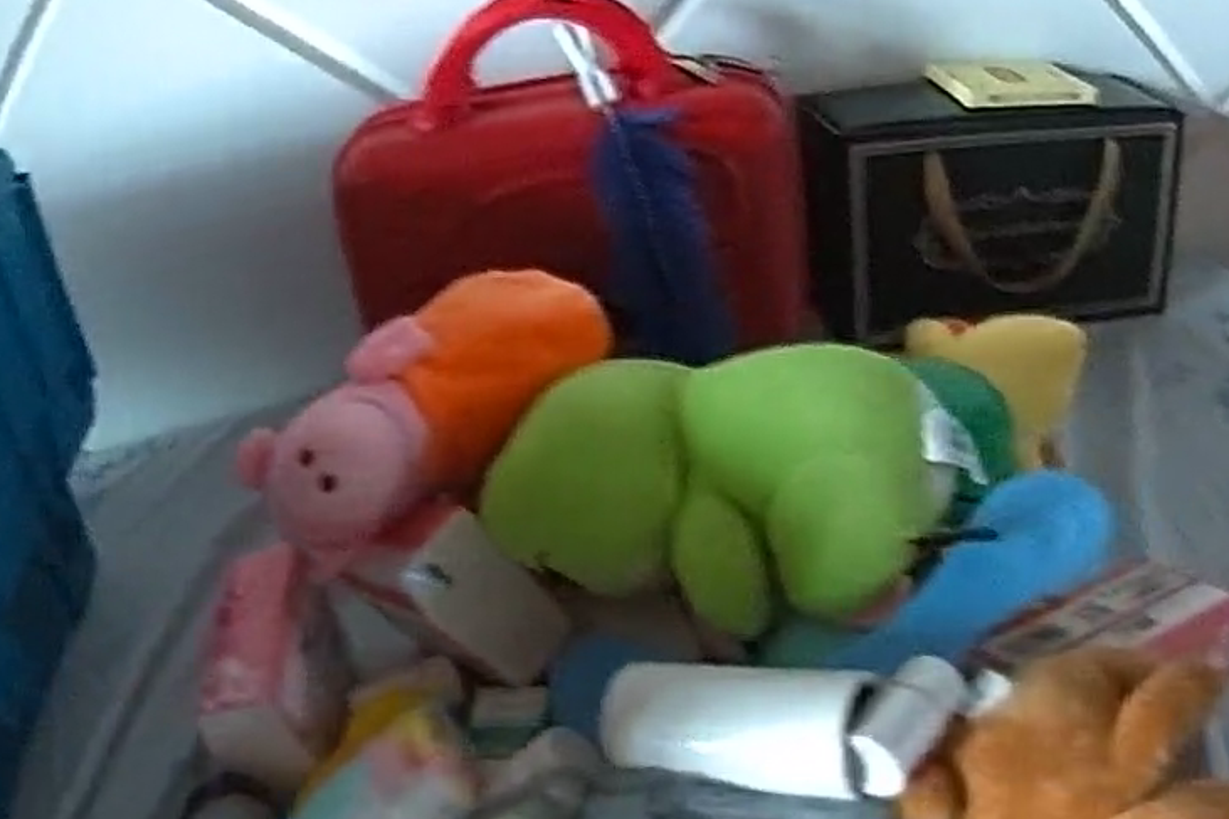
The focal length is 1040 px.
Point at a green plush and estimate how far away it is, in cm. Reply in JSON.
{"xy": [774, 473], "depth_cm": 42.3}
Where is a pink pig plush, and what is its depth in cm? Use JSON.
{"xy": [437, 389], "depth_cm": 45.9}
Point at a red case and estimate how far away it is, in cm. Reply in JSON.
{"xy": [466, 177], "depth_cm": 57.3}
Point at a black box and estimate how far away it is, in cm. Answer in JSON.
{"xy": [942, 207], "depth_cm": 69.6}
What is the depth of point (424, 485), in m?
0.462
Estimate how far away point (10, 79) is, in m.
0.575
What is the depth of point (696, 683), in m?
0.377
